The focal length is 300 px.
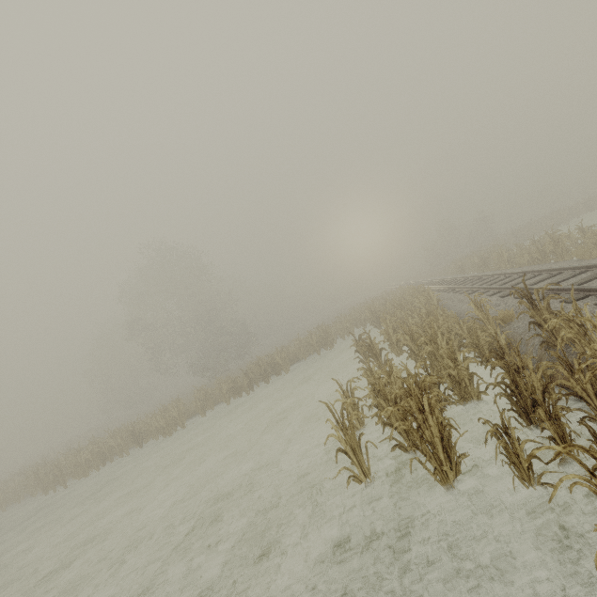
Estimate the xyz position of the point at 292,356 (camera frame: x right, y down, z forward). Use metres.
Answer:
(-0.49, 4.92, 25.11)

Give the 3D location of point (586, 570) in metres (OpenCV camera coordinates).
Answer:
(3.01, 2.85, 3.15)

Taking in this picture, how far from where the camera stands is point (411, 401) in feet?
15.8

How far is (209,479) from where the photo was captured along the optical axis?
32.3ft

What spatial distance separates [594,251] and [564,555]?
1211 centimetres

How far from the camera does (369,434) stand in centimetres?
795

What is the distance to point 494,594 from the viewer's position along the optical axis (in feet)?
10.8

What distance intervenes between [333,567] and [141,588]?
4432mm

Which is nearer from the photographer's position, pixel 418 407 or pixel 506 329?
pixel 418 407

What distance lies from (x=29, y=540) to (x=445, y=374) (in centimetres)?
1723

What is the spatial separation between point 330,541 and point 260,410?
1093cm

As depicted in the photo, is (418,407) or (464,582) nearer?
(464,582)

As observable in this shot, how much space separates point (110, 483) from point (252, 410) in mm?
7683

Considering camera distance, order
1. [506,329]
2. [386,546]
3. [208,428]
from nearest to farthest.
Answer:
1. [386,546]
2. [506,329]
3. [208,428]

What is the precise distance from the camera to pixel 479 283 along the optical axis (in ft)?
54.3

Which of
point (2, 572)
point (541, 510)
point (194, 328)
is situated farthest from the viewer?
point (194, 328)

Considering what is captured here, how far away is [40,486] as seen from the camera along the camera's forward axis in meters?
19.3

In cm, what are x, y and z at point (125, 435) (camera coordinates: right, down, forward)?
(-1144, 911, 1988)

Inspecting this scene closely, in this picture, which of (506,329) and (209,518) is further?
(506,329)

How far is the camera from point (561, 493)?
406 cm

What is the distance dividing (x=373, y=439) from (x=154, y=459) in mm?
13374

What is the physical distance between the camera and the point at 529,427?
198 inches
